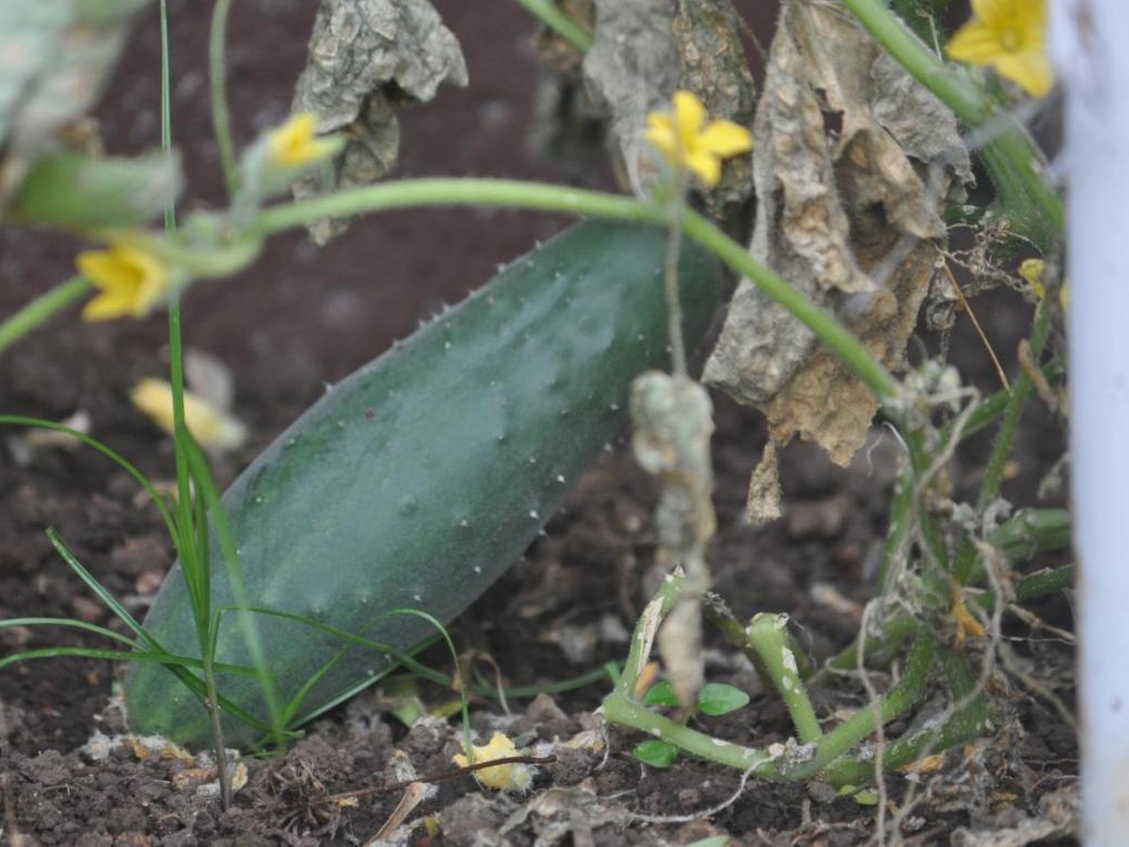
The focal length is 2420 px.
the curled dry leaf at (836, 223) long side (meters): 0.14
the curled dry leaf at (836, 223) camera range (meters): 0.68
required jaw opening for the curled dry leaf at (836, 223) (meters): 0.05
depth reading for the yellow flower at (1007, 29) (meters): 0.56
